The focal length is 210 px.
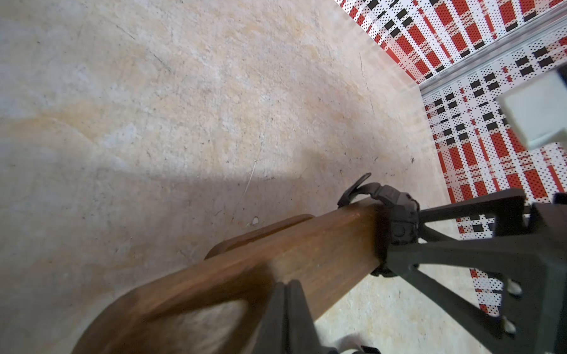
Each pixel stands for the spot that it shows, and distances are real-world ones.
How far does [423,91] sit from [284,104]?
72.1 centimetres

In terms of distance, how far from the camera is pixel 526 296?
0.10 m

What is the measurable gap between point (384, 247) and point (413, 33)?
665 mm

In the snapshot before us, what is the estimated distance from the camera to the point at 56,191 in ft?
0.41

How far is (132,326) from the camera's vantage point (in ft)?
0.22

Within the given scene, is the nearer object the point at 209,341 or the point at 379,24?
the point at 209,341

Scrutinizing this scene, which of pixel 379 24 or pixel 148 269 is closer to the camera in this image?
pixel 148 269

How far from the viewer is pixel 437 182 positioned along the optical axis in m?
0.56

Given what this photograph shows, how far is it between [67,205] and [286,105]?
22.1 centimetres

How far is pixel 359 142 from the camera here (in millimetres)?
361

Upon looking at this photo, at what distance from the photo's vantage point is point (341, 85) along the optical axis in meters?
0.38

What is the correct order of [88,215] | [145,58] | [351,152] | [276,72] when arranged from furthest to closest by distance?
[351,152], [276,72], [145,58], [88,215]

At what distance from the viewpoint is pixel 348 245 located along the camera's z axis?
0.457ft

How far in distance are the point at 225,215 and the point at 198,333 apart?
110 mm

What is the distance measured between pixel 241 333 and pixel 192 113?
16.6cm

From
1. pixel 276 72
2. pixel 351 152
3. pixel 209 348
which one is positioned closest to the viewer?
pixel 209 348

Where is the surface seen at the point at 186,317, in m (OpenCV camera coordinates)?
(-0.034, 0.046, 0.076)

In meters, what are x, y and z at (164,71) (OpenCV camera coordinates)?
(-0.103, -0.086, 0.184)

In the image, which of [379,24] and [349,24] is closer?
[349,24]

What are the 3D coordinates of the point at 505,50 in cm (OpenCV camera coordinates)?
(64.1, -34.2, 59.7)

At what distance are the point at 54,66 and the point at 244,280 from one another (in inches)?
7.06

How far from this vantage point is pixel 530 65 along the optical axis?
0.56 metres

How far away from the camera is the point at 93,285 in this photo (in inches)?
4.96
